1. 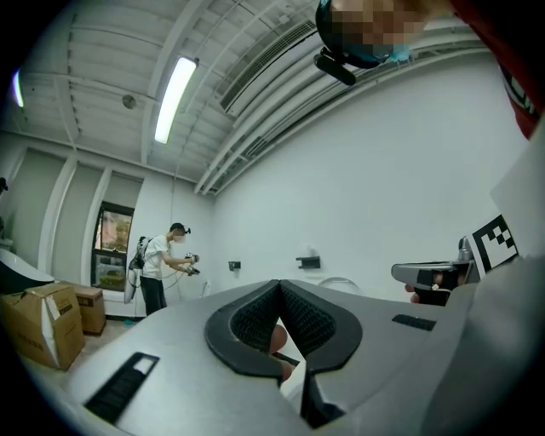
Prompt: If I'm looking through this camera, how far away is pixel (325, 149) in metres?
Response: 1.07 m.

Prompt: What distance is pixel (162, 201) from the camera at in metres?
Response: 1.87 m.

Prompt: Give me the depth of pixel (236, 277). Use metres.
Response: 1.62 m.

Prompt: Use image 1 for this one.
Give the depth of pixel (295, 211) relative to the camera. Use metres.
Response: 1.19 m.

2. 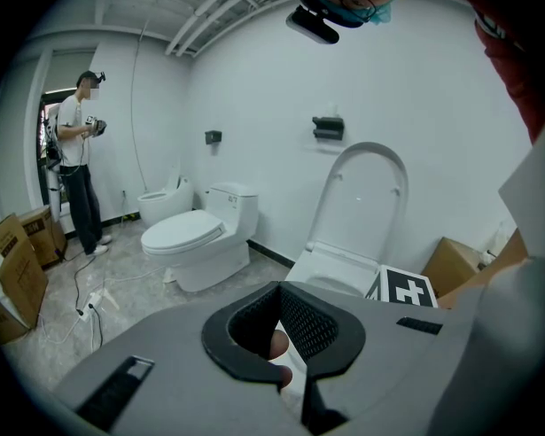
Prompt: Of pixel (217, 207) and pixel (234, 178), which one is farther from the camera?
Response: Pixel (234, 178).

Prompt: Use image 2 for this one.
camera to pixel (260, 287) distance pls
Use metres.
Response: 0.10 m.

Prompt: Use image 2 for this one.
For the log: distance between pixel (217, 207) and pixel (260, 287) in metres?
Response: 0.90 m.

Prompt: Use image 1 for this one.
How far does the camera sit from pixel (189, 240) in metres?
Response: 2.06 m.

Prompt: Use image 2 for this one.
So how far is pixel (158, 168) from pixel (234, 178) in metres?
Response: 1.31 m.

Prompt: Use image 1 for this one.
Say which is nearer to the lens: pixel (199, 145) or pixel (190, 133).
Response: Pixel (190, 133).

